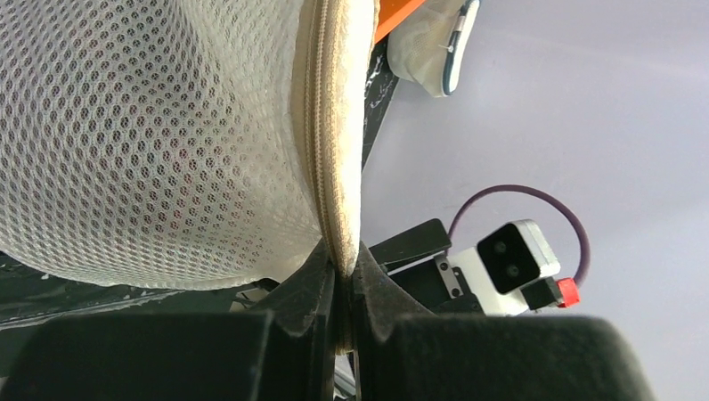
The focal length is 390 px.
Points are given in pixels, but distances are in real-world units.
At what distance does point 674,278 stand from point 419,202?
0.440m

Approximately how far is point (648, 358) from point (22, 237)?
821mm

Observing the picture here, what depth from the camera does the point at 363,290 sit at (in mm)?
92

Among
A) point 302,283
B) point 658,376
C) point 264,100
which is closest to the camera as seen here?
point 302,283

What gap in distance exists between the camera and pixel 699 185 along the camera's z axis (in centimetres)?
61.7

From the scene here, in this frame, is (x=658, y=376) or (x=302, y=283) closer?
(x=302, y=283)

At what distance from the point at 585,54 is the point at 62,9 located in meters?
0.782

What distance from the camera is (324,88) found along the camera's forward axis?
97mm

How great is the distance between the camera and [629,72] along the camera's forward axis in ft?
2.177

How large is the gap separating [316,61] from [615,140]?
0.737 metres

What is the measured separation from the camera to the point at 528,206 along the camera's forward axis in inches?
28.22

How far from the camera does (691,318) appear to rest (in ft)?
2.005

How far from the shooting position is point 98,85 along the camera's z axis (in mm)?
143

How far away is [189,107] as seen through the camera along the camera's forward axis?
145 mm

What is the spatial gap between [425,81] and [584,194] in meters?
0.346

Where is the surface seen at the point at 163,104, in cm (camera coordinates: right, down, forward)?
(-7.2, -3.6, 14.4)

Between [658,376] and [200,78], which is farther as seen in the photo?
[658,376]

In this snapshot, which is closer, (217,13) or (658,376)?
(217,13)

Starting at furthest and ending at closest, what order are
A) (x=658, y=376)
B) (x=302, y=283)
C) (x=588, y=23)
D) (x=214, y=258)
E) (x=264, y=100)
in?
(x=588, y=23), (x=658, y=376), (x=214, y=258), (x=264, y=100), (x=302, y=283)

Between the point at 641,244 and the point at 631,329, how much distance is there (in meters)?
0.143

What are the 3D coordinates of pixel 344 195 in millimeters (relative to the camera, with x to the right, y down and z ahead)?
(-3, -1, 103)

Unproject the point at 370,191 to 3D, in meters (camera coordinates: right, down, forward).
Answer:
(0.034, -0.020, 0.847)

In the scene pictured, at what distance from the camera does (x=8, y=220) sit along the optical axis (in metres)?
0.147
